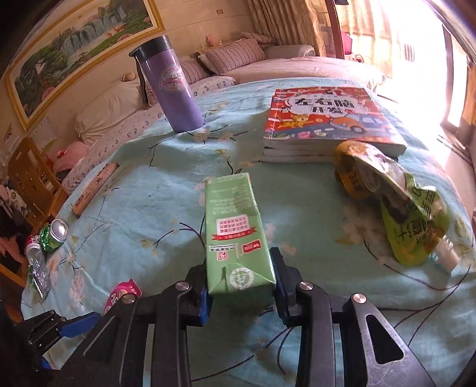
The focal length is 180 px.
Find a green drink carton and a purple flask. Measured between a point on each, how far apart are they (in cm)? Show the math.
Green drink carton: at (240, 273), depth ≈ 8.1 cm
Purple flask: at (159, 59), depth ≈ 20.6 cm
Offset across the image ≈ 29.9 cm
Depth offset = 20.6 - 8.1 = 12.5 cm
Total distance = sqrt(offset across the image^2 + depth offset^2) = sqrt(29.9^2 + 12.5^2) = 32.4 cm
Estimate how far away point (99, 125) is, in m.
1.355
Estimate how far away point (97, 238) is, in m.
0.204
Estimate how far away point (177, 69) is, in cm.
23.2
